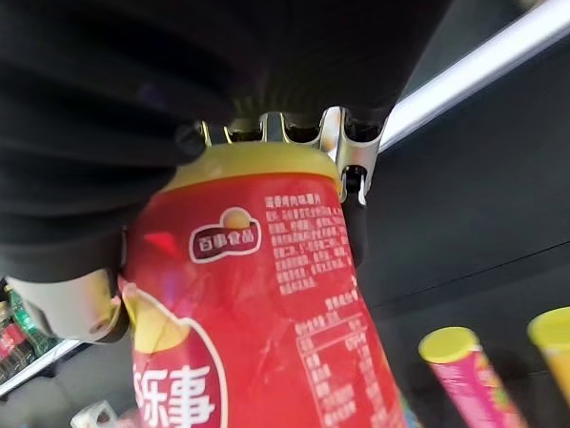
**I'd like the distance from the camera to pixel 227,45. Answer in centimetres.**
5 centimetres

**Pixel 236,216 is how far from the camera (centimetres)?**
8 centimetres

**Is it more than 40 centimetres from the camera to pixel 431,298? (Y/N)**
Y

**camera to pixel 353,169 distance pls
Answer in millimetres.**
127 millimetres

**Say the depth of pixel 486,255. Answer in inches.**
21 inches

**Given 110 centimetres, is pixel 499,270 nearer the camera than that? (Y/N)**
Y

